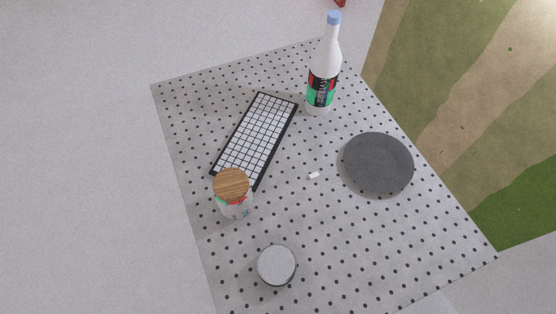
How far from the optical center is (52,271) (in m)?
1.406

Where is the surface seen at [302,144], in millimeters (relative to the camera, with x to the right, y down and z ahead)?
(67, -35, 839)

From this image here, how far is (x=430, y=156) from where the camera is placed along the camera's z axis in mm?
1127

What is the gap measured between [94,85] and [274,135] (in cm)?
169.7

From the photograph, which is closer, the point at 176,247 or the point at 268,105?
the point at 268,105

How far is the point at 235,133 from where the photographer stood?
0.834m

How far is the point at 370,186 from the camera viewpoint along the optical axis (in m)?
0.760

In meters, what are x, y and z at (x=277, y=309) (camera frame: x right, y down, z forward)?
(-0.002, 0.316, 0.632)

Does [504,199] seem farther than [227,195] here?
Yes

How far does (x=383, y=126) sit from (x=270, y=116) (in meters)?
0.324

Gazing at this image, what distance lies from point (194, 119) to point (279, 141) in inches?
10.14

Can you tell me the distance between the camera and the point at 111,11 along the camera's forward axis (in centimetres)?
237.5

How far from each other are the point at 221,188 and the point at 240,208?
0.216 feet

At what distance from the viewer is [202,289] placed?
137.4cm

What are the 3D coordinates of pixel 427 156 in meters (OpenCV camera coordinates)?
(0.558, -0.001, 1.142)

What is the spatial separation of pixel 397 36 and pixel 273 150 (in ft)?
2.125

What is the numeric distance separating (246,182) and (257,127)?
240 millimetres

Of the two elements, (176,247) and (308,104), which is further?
(176,247)

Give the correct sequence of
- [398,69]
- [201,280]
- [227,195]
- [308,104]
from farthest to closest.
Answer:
[201,280]
[398,69]
[308,104]
[227,195]

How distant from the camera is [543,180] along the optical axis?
0.768m

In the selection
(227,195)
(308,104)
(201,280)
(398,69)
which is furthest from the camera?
(201,280)

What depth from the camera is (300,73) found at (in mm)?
975

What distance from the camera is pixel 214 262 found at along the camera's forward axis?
26.71 inches
